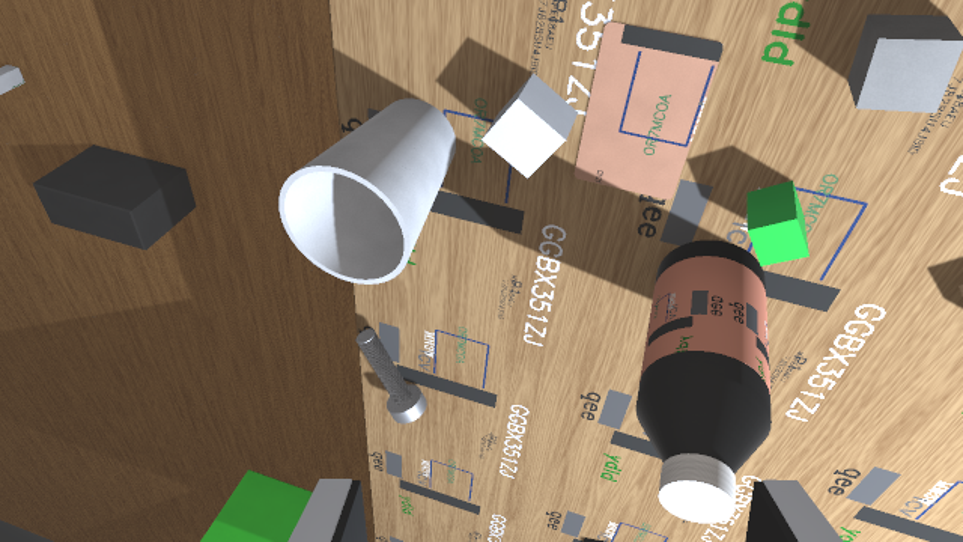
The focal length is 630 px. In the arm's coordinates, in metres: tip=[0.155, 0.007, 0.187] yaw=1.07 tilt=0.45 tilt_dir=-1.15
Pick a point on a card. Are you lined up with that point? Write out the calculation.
Card: pixel (644, 107)
Where the gripper would land: (653, 102)
Error right in the picture ~ -0.003 m
Error up in the picture ~ -0.003 m
Picture right, in the arm's axes = (cos(yaw), sin(yaw)) = (cos(1.07), sin(1.07)) = (0.480, 0.877)
Picture up, in the arm's axes = (-sin(yaw), cos(yaw)) = (-0.877, 0.480)
Move = error right * picture right + error up * picture up = -0.003 * (0.480, 0.877) + (-0.003) * (-0.877, 0.480) = (0.001, -0.004) m
New position = tip + move = (0.155, 0.007) + (0.001, -0.004) = (0.156, 0.003) m
Distance to move = sqrt(0.001**2 + (-0.004)**2) = 0.004 m
Lined up (within 0.02 m)? 0.004 < 0.02, so yes
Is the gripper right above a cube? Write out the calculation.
Cube: pixel (530, 127)
Where the gripper would land: (653, 102)
Error right in the picture ~ -0.054 m
Error up in the picture ~ -0.006 m
Picture right, in the arm's axes = (cos(yaw), sin(yaw)) = (cos(1.07), sin(1.07)) = (0.480, 0.877)
Picture up, in the arm's axes = (-sin(yaw), cos(yaw)) = (-0.877, 0.480)
Move = error right * picture right + error up * picture up = -0.054 * (0.480, 0.877) + (-0.006) * (-0.877, 0.480) = (-0.021, -0.050) m
New position = tip + move = (0.155, 0.007) + (-0.021, -0.050) = (0.134, -0.043) m
Distance to move = sqrt((-0.021)**2 + (-0.050)**2) = 0.054 m
Lined up (within 0.02 m)? 0.054 >= 0.02, so no
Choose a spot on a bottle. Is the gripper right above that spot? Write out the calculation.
Bottle: pixel (706, 375)
Where the gripper would land: (653, 102)
Error right in the picture ~ 0.043 m
Error up in the picture ~ -0.077 m
Picture right, in the arm's axes = (cos(yaw), sin(yaw)) = (cos(1.07), sin(1.07)) = (0.480, 0.877)
Picture up, in the arm's axes = (-sin(yaw), cos(yaw)) = (-0.877, 0.480)
Move = error right * picture right + error up * picture up = 0.043 * (0.480, 0.877) + (-0.077) * (-0.877, 0.480) = (0.088, 0.001) m
New position = tip + move = (0.155, 0.007) + (0.088, 0.001) = (0.243, 0.008) m
Distance to move = sqrt(0.088**2 + 0.001**2) = 0.088 m
Lined up (within 0.02 m)? 0.088 >= 0.02, so no
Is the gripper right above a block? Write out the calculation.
Block: pixel (777, 225)
Where the gripper would land: (653, 102)
Error right in the picture ~ 0.065 m
Error up in the picture ~ -0.038 m
Picture right, in the arm's axes = (cos(yaw), sin(yaw)) = (cos(1.07), sin(1.07)) = (0.480, 0.877)
Picture up, in the arm's axes = (-sin(yaw), cos(yaw)) = (-0.877, 0.480)
Move = error right * picture right + error up * picture up = 0.065 * (0.480, 0.877) + (-0.038) * (-0.877, 0.480) = (0.065, 0.039) m
New position = tip + move = (0.155, 0.007) + (0.065, 0.039) = (0.220, 0.046) m
Distance to move = sqrt(0.065**2 + 0.039**2) = 0.076 m
Lined up (within 0.02 m)? 0.076 >= 0.02, so no
